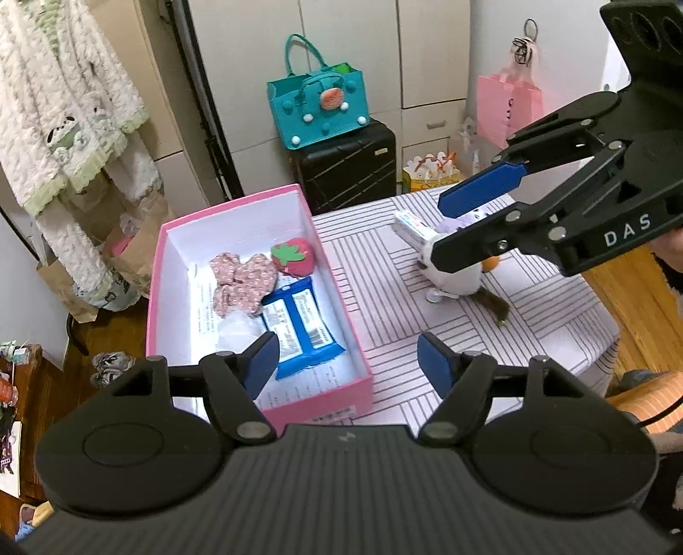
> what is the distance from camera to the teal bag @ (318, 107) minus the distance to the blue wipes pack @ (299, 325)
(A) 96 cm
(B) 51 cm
B
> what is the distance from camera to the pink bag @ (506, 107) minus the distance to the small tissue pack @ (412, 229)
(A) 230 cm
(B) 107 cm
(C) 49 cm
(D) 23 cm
C
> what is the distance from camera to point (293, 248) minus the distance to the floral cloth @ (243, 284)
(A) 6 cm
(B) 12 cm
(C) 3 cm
A
